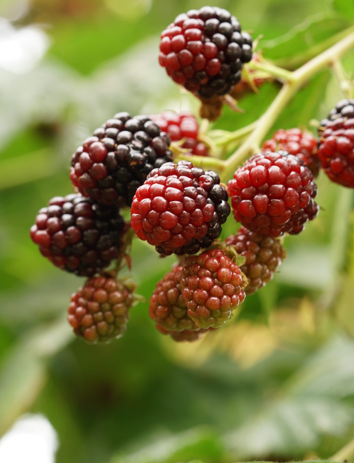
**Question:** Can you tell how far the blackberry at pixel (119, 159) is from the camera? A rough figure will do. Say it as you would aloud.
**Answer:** one hundred fifty-two millimetres

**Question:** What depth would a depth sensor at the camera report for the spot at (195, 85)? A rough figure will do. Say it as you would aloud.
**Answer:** one hundred sixty-two millimetres

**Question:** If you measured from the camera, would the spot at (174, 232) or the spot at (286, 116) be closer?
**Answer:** the spot at (174, 232)

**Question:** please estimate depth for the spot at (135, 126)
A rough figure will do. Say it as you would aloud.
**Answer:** one hundred fifty-four millimetres

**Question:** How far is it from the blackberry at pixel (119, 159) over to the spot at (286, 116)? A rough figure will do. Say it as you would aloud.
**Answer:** sixty-four millimetres

